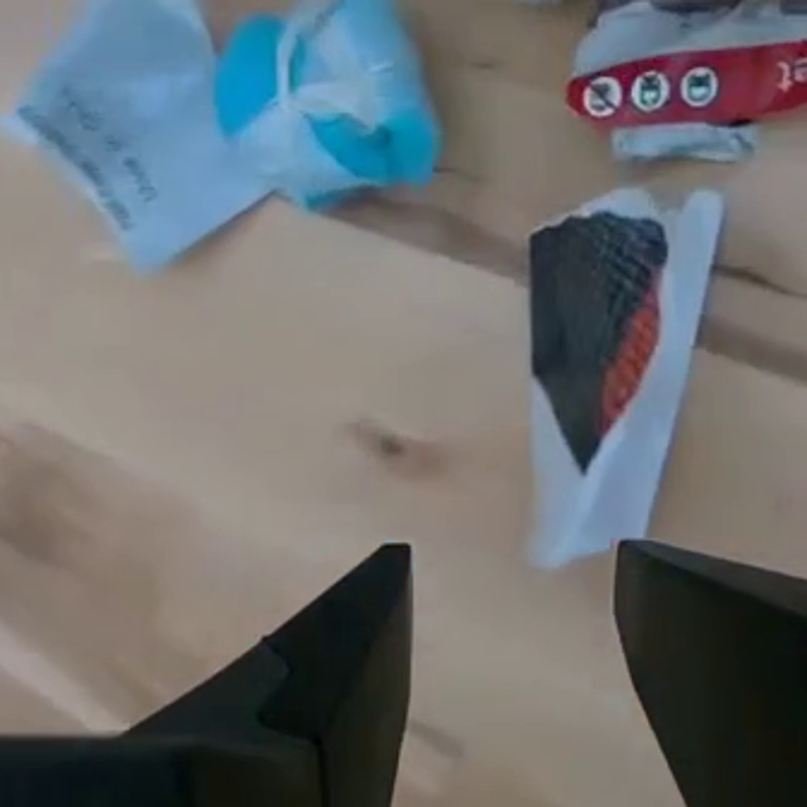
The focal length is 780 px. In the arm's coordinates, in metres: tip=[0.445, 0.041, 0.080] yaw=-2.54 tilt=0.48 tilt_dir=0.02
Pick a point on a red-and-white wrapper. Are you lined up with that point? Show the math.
Red-and-white wrapper: at (762, 61)
Spot straight below the gripper: (607, 495)
Gap right in the image ≈ 0.027 m
Gap up in the image ≈ 0.089 m
Image right, in the arm's axes = (cos(yaw), sin(yaw)) = (cos(-2.54), sin(-2.54)) = (-0.824, -0.566)
Image up, in the arm's axes = (-sin(yaw), cos(yaw)) = (0.566, -0.824)
Move = gap right × image right + gap up × image up = 0.027 × (-0.824, -0.566) + 0.089 × (0.566, -0.824) = (0.028, -0.089) m
New position = tip + move = (0.445, 0.041) + (0.028, -0.089) = (0.473, -0.048) m
Distance to move = √(0.028² + (-0.089)²) = 0.093 m
Lined up (within 0.02 m)? 0.093 ≥ 0.02, so no
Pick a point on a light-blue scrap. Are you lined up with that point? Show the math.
Light-blue scrap: at (323, 90)
Spot straight below the gripper: (607, 495)
Gap right in the image ≈ -0.062 m
Gap up in the image ≈ 0.088 m
Image right, in the arm's axes = (cos(yaw), sin(yaw)) = (cos(-2.54), sin(-2.54)) = (-0.824, -0.566)
Image up, in the arm's axes = (-sin(yaw), cos(yaw)) = (0.566, -0.824)
Move = gap right × image right + gap up × image up = -0.062 × (-0.824, -0.566) + 0.088 × (0.566, -0.824) = (0.101, -0.037) m
New position = tip + move = (0.445, 0.041) + (0.101, -0.037) = (0.546, 0.004) m
Distance to move = √(0.101² + (-0.037)²) = 0.108 m
Lined up (within 0.02 m)? 0.108 ≥ 0.02, so no
